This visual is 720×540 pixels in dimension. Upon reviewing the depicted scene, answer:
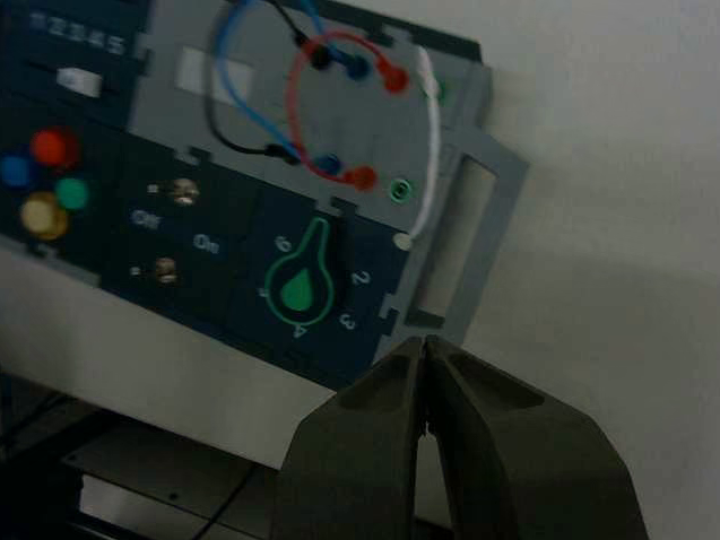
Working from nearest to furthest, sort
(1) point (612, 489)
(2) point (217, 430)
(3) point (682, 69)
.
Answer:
(1) point (612, 489), (3) point (682, 69), (2) point (217, 430)

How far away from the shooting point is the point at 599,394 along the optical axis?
318mm

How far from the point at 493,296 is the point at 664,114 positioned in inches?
6.09

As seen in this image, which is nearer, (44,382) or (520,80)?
(520,80)

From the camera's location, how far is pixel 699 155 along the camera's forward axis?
27.6 centimetres

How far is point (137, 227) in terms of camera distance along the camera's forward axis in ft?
1.072

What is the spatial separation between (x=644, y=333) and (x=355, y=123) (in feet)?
0.750

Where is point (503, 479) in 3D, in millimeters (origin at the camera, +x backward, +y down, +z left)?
(-68, 30, -21)

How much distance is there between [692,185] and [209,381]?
0.392 meters

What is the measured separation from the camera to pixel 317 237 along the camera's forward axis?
0.269m

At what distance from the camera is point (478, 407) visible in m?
0.088

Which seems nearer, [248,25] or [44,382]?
[248,25]

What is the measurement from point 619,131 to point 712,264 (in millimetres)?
102

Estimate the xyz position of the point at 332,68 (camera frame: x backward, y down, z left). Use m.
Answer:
(-0.272, -0.114, 0.015)

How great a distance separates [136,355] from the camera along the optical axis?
1.445 feet

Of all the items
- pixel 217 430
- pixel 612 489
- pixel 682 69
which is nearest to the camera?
pixel 612 489

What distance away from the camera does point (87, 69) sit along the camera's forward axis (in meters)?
0.320

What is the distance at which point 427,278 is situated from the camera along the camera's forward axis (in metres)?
0.309

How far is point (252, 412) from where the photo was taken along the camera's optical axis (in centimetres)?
41.8

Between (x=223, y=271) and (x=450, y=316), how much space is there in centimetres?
14.6

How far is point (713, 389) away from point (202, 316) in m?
0.336

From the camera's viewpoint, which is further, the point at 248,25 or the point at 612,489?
the point at 248,25

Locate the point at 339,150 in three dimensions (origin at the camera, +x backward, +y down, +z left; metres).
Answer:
(-0.279, -0.069, 0.011)
